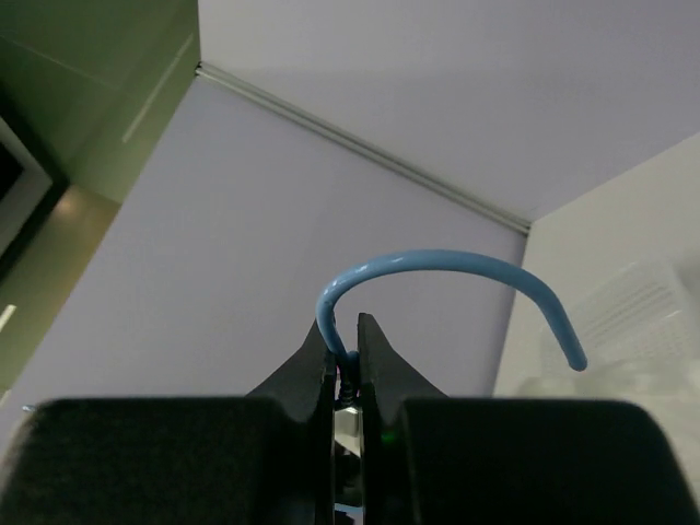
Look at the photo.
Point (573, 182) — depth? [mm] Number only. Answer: 959
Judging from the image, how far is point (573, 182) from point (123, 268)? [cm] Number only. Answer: 99.1
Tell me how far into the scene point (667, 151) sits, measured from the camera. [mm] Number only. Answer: 791
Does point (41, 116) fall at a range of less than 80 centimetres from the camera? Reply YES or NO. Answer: NO
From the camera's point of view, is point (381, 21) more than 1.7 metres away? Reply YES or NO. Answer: NO
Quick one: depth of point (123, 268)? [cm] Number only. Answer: 87.2
